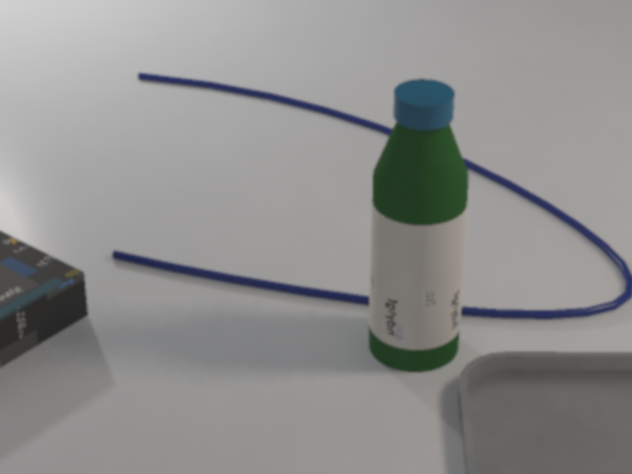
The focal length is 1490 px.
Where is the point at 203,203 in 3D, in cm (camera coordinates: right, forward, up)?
(-7.0, 93.8, 2.1)

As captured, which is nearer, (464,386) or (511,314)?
(464,386)

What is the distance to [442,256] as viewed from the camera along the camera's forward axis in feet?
2.47

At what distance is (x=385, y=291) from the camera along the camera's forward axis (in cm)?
77.0

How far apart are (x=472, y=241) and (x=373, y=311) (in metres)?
0.13

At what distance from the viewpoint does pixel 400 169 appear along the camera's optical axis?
2.407 ft

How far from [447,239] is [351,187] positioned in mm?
212

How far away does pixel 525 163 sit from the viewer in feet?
3.22

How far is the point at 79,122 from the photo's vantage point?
1029 millimetres

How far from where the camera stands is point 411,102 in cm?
72.0

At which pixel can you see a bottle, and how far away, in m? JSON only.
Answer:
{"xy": [418, 233], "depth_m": 0.744}

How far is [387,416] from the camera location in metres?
0.76

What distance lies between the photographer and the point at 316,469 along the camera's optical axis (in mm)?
725

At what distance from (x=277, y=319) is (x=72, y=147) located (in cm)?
24.1

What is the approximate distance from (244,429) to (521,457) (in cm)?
13.8

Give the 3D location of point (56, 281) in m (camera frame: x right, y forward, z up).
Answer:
(-0.138, 0.809, -0.024)
